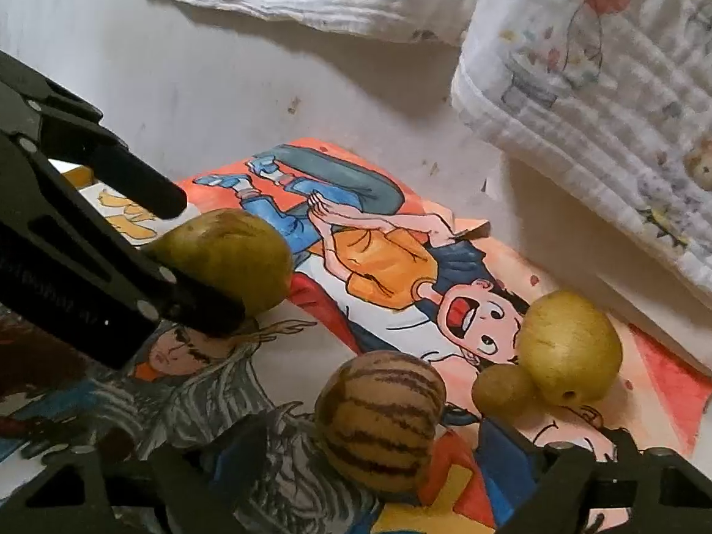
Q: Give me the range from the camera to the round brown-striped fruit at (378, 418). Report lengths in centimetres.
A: Roughly 14.6 centimetres from the viewpoint.
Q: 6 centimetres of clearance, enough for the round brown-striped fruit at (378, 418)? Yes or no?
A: yes
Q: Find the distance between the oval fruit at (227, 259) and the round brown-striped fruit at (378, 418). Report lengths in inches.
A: Approximately 3.6 inches.
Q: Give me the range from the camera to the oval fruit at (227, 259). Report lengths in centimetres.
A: The camera is 18.3 centimetres from the oval fruit at (227, 259).
